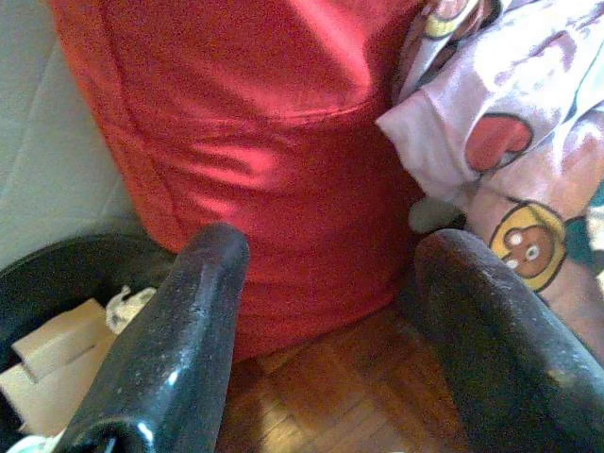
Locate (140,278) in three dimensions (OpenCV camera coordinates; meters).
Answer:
(-0.223, 0.070, 0.523)

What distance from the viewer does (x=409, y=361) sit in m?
0.653

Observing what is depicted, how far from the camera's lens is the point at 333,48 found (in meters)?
0.273

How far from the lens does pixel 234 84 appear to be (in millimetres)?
264

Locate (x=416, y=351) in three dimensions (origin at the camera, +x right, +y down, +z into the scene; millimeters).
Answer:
(200, 217, 665)

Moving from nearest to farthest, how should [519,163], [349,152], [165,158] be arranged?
[165,158] → [519,163] → [349,152]

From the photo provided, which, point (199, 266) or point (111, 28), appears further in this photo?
point (111, 28)

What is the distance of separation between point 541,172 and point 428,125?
10.8cm

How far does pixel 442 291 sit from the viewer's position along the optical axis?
0.288ft

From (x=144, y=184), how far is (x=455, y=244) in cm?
30.9

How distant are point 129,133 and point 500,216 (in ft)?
1.071

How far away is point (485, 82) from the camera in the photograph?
324 mm

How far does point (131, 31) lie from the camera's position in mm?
216

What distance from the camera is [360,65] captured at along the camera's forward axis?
31.3 centimetres

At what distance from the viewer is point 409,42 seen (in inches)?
13.39

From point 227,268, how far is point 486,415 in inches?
2.18

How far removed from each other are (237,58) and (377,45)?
138 mm

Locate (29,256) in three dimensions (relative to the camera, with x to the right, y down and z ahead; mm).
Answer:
(-328, 34, 457)

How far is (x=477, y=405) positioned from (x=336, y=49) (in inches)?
10.34

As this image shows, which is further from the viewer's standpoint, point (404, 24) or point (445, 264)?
point (404, 24)

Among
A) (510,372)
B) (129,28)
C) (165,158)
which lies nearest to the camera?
(510,372)

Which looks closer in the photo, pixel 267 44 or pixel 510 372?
pixel 510 372

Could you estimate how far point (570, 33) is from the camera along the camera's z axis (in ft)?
1.089
